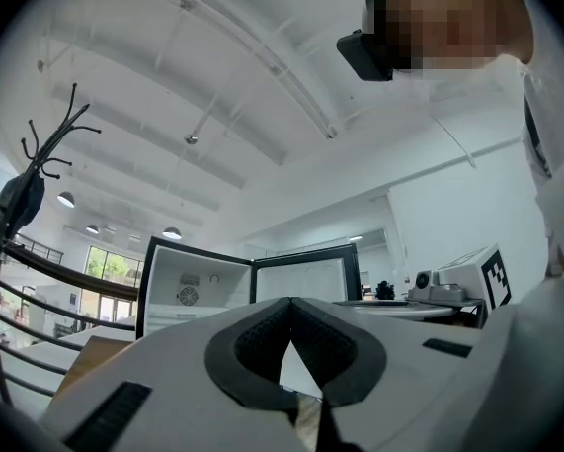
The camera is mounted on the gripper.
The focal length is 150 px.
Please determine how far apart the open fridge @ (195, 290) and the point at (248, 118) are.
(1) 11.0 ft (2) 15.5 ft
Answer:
(1)
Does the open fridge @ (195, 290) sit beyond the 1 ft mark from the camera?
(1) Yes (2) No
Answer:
(1)
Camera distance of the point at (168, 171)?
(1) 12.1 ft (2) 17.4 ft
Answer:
(1)
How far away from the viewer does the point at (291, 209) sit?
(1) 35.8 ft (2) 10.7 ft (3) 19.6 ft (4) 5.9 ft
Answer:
(2)
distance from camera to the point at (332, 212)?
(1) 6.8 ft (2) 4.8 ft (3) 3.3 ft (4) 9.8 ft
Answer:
(4)
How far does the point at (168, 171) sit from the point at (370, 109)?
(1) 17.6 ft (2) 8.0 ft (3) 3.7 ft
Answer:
(1)
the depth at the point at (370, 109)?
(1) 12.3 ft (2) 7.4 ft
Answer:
(2)
